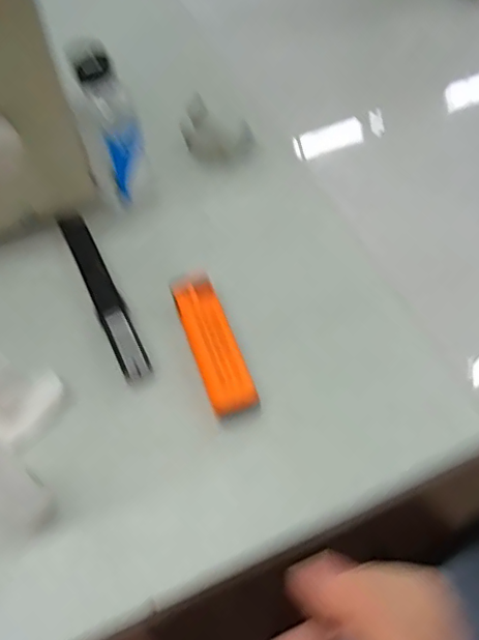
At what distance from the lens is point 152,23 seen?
565mm

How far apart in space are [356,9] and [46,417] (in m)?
0.430

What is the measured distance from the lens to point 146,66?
1.873ft

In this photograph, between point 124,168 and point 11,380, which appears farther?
point 124,168

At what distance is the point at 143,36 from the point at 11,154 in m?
0.316

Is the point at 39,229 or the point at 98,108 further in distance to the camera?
the point at 39,229

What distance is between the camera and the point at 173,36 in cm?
57.3

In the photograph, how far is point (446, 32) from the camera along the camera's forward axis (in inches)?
20.56

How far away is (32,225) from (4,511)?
0.561ft

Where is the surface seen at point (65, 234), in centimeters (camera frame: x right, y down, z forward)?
(-10.7, -5.2, 35.8)

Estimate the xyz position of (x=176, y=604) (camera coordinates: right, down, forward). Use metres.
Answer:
(-0.027, 0.122, 0.254)

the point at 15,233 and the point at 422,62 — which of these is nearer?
the point at 15,233

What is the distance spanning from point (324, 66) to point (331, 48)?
1.7 centimetres

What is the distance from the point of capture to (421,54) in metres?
0.528

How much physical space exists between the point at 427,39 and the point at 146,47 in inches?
10.44

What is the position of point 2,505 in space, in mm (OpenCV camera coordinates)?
(-110, 86, 275)

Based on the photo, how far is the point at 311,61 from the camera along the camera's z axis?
1.666 ft

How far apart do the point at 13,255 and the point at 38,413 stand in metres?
0.111

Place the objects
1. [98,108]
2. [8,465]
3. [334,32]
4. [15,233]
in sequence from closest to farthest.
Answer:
[8,465] < [98,108] < [15,233] < [334,32]

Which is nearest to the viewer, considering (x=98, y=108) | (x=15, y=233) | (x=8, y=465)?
(x=8, y=465)

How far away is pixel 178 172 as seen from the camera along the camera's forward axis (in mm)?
397

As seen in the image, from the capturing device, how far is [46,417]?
0.966ft

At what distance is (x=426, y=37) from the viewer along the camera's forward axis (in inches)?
20.61
